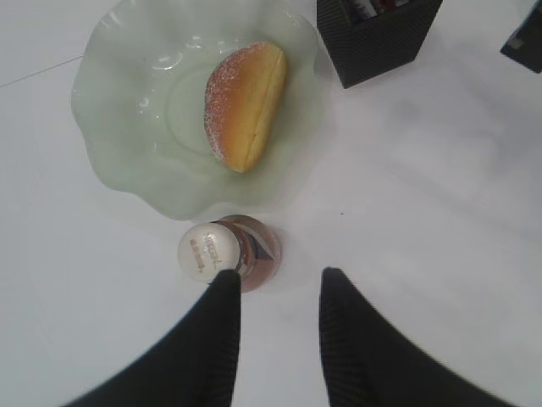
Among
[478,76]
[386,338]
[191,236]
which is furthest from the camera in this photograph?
[478,76]

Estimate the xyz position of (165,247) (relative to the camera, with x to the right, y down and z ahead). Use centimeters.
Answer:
(-9.9, 5.3, 39.1)

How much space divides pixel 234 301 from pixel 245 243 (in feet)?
0.473

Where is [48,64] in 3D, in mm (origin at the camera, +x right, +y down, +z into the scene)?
(-230, -130, 435)

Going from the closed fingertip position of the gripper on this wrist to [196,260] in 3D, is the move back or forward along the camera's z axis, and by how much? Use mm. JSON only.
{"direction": "forward", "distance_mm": 96}

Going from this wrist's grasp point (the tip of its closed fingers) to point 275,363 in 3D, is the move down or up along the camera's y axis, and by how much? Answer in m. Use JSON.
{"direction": "down", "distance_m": 0.119}

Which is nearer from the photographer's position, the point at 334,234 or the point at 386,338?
the point at 386,338

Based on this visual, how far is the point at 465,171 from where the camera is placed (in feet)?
1.215

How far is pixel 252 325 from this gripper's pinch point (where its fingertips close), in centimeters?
26.7

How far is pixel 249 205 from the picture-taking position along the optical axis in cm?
38.8

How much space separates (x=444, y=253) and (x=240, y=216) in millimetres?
183

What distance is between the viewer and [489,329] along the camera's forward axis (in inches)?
13.75

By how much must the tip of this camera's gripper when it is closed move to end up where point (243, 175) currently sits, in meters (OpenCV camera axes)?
(-0.027, -0.045, 0.249)

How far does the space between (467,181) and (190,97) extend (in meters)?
0.266

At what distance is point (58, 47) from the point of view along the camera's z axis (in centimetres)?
43.6

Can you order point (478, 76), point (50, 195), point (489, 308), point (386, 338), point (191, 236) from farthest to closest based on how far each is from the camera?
point (50, 195), point (478, 76), point (489, 308), point (191, 236), point (386, 338)

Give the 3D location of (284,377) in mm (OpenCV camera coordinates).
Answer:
(11, 162, 362)

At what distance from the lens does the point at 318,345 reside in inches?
14.27

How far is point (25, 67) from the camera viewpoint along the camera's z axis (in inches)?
17.21

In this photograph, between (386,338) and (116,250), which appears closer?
(386,338)

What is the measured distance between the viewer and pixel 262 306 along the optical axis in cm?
37.3

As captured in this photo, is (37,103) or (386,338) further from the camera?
(37,103)

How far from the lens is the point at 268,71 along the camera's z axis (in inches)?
13.81

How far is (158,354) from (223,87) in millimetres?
286

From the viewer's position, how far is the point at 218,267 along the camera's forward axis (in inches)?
8.52

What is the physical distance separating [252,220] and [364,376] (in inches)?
9.21

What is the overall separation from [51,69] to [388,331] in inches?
17.90
